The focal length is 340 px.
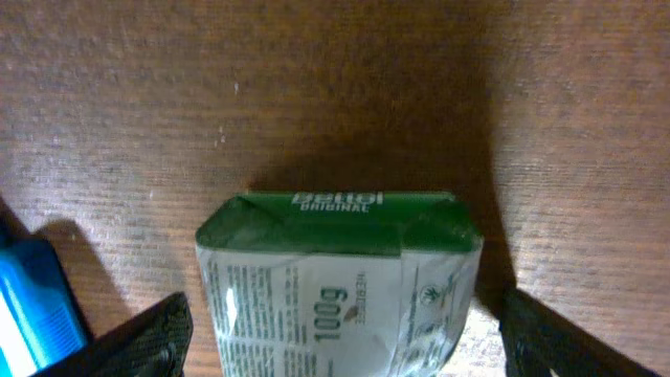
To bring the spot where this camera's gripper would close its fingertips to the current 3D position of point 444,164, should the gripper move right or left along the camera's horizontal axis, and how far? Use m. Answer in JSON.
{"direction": "right", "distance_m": 0.027}

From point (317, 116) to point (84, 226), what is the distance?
7.2cm

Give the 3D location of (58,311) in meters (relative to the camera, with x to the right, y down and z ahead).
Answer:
(-0.078, 0.035, 0.095)

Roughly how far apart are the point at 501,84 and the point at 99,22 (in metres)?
0.09

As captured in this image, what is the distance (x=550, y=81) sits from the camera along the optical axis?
7.4 cm

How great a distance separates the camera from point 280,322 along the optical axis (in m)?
0.07

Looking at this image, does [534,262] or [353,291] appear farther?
[534,262]

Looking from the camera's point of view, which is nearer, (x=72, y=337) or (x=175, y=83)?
(x=175, y=83)

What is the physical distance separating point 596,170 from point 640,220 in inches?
0.78

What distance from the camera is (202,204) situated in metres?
0.09

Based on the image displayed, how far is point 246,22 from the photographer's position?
7.2 cm

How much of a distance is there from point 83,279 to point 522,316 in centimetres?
12.0

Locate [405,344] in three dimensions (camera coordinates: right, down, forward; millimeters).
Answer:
(14, 31, 66)

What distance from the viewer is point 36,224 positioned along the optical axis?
0.09 m

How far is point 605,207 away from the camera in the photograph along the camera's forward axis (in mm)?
84

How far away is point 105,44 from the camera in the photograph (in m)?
0.07

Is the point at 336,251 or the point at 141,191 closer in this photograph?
the point at 336,251

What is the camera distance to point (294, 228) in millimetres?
66

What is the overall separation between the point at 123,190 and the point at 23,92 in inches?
1.21

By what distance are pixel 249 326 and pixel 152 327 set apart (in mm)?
22

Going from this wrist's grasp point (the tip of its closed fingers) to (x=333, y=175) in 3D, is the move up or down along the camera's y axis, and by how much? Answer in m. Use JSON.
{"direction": "up", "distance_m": 0.038}

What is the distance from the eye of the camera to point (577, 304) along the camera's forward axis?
0.10m

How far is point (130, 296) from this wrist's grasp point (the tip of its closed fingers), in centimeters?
6.1

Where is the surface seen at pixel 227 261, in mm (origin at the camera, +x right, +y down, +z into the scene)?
(-20, 14, 63)

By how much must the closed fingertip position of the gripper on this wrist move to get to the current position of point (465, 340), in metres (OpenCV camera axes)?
(0.041, 0.012, 0.009)
